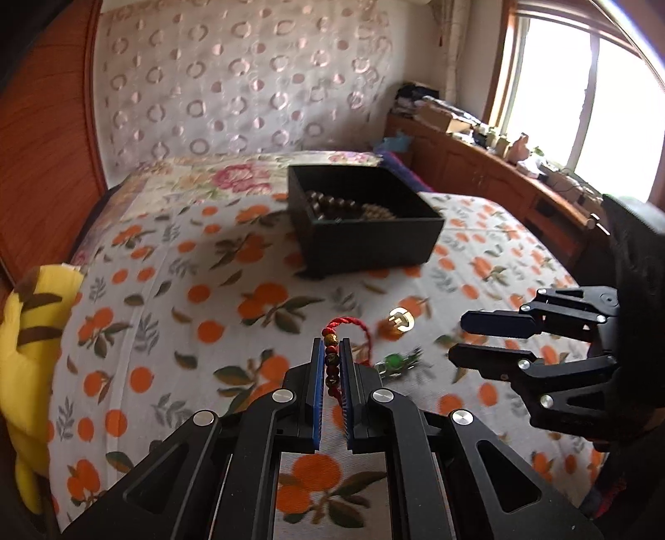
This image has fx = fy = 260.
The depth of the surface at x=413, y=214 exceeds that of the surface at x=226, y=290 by 5.9 centimeters.
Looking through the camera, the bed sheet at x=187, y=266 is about 21.5 centimeters away.
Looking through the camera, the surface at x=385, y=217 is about 26.7 centimeters away.
